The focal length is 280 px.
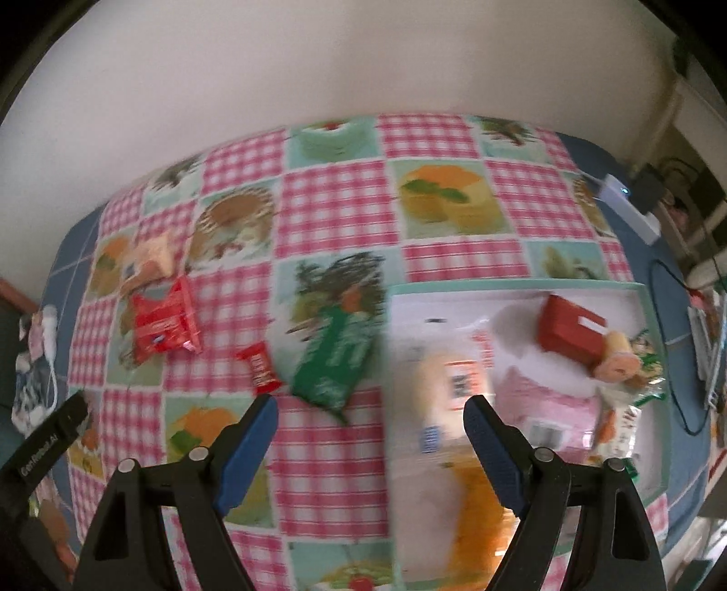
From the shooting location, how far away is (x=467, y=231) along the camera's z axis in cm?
25.1

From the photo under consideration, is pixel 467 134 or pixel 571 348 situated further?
pixel 467 134

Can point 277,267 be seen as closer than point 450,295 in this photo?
No

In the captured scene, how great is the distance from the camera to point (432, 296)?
21.5 cm

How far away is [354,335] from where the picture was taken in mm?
196

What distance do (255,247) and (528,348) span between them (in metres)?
0.272

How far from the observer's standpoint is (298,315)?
232 mm

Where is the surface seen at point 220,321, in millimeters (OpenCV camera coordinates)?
(-139, 1, 236)

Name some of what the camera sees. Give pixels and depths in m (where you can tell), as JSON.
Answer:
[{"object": "pink packet", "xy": [545, 405], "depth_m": 0.152}, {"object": "white power brick", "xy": [623, 202]}, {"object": "mint-rimmed tray", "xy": [650, 346]}, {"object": "red box", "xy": [573, 332], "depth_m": 0.182}]

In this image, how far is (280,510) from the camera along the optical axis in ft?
0.575

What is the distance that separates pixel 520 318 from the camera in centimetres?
21.5

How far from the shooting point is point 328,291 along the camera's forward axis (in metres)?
0.238

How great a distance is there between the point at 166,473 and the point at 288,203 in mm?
280

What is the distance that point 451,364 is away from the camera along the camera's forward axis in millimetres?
161

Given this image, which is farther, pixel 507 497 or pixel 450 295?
pixel 450 295

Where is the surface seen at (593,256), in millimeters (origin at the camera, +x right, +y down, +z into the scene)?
(255, -72, 235)

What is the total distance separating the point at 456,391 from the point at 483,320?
8.6cm

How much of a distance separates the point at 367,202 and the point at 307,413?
20.8cm
